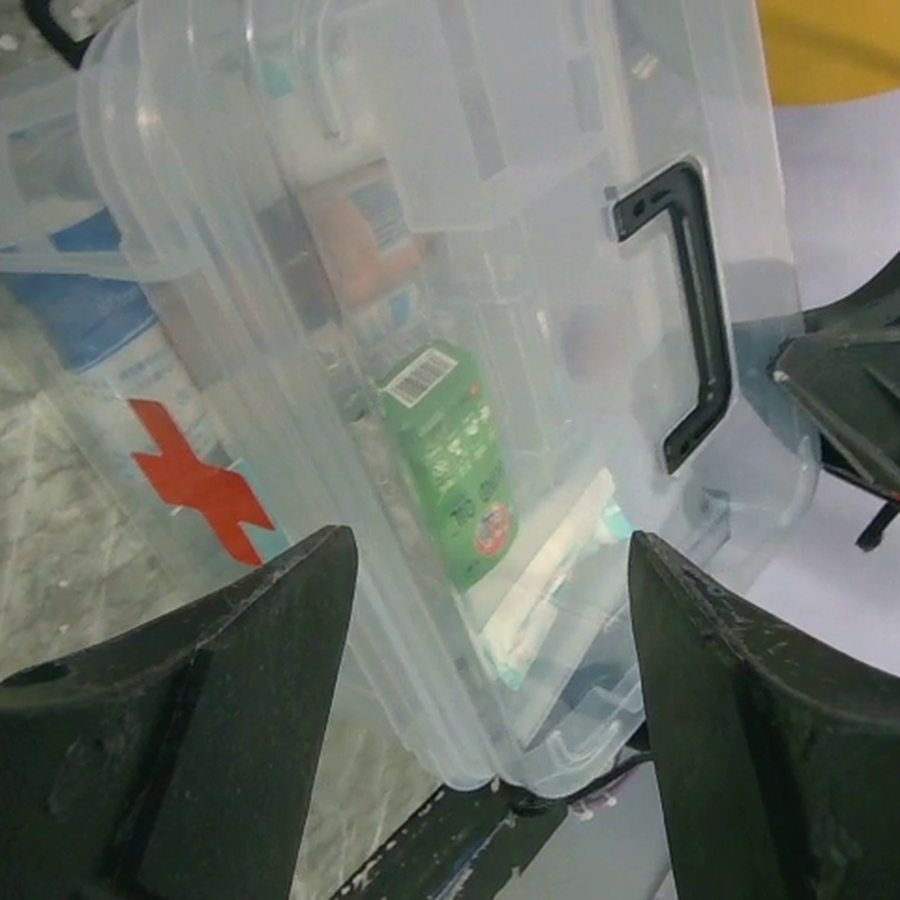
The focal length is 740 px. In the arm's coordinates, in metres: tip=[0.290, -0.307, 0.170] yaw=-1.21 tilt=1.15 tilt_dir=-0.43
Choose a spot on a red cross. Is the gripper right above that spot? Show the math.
Red cross: pixel (197, 486)
Spot straight below the gripper: (388, 522)
Error right in the image ≈ -0.007 m
Error up in the image ≈ 0.003 m
Image right, in the arm's axes = (cos(yaw), sin(yaw)) = (cos(-1.21), sin(-1.21)) = (0.353, -0.936)
Image up, in the arm's axes = (-sin(yaw), cos(yaw)) = (0.936, 0.353)
Move = error right × image right + error up × image up = -0.007 × (0.353, -0.936) + 0.003 × (0.936, 0.353) = (0.000, 0.008) m
Target = tip + move = (0.290, -0.307) + (0.000, 0.008) = (0.290, -0.299) m
Distance to move = √(0.000² + 0.008²) = 0.008 m
Lined up (within 0.02 m)? 0.008 < 0.02, so yes
